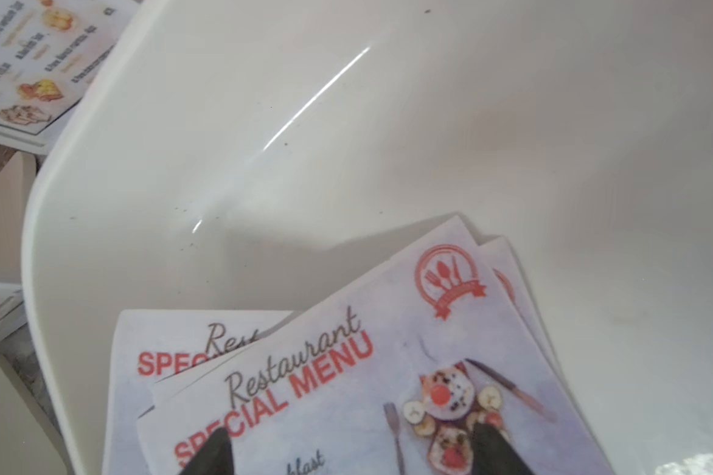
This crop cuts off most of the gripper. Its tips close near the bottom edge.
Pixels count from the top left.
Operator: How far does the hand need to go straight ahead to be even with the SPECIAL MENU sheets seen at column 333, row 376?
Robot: 2.1in
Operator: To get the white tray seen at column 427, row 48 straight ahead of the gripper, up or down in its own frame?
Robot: up
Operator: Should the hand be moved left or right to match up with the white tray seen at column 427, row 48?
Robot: right
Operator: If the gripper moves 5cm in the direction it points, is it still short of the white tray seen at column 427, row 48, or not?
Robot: yes
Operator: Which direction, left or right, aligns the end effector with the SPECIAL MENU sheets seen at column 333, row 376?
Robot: left
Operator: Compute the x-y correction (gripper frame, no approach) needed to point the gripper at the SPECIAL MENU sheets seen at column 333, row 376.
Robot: 0.4in to the left / 1.3in down
